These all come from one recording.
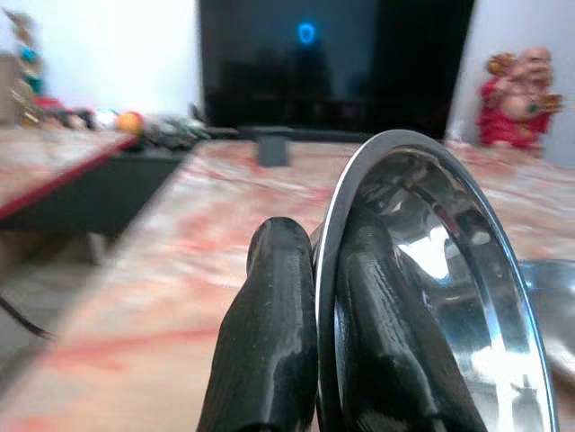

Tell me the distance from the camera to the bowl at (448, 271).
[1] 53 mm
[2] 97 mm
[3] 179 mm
[3] 179 mm
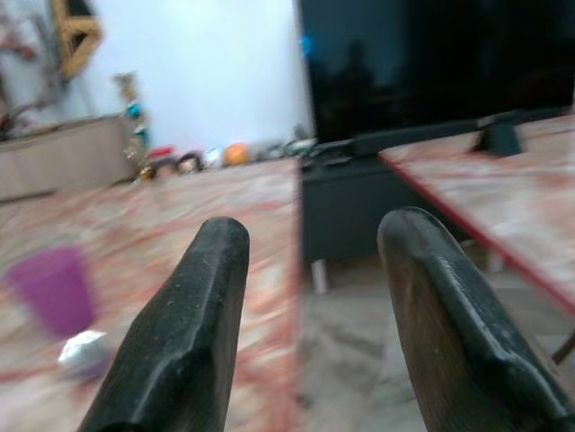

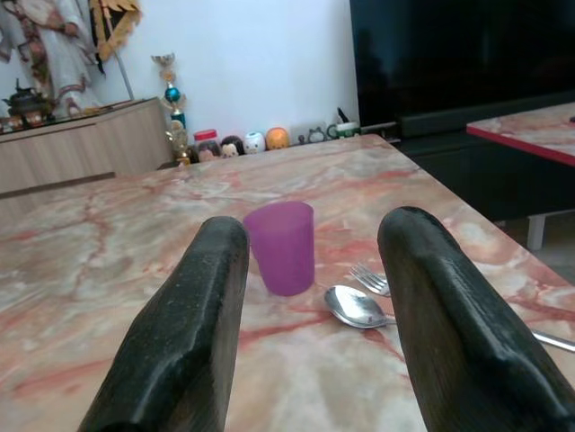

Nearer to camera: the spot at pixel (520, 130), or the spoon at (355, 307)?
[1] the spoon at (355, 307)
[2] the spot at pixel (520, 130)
[1] the spoon at (355, 307)
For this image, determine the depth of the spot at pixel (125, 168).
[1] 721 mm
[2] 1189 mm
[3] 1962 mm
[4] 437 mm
[2] 1189 mm
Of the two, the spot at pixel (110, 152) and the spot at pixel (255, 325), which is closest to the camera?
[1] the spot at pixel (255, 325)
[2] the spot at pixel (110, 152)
[1] the spot at pixel (255, 325)
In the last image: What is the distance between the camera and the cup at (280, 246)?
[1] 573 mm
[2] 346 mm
[2] 346 mm
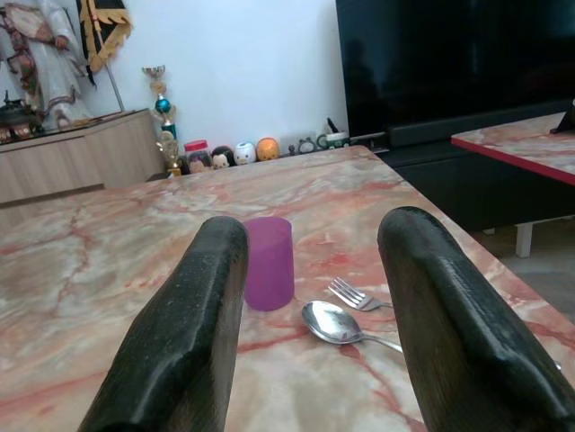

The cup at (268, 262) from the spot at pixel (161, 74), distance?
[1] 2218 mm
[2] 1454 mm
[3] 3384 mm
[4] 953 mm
[2] 1454 mm
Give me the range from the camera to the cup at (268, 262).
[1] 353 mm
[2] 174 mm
[1] 353 mm
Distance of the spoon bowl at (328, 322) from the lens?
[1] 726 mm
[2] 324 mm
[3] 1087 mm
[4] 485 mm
[2] 324 mm
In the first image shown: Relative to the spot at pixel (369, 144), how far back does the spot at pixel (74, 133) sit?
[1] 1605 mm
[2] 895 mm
[2] 895 mm
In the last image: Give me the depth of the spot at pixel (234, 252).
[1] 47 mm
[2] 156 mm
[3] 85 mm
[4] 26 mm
[3] 85 mm
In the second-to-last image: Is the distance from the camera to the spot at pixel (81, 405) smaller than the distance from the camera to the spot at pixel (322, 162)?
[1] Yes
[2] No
[1] Yes
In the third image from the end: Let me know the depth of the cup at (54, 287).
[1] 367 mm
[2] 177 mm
[1] 367 mm
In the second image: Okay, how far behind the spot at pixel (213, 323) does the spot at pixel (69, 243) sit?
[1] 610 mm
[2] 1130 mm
[1] 610 mm
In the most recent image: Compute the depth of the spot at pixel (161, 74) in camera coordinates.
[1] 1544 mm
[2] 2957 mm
[1] 1544 mm
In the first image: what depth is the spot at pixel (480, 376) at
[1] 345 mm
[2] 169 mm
[2] 169 mm
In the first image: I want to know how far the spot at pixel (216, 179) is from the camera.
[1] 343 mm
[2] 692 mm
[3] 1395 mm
[2] 692 mm
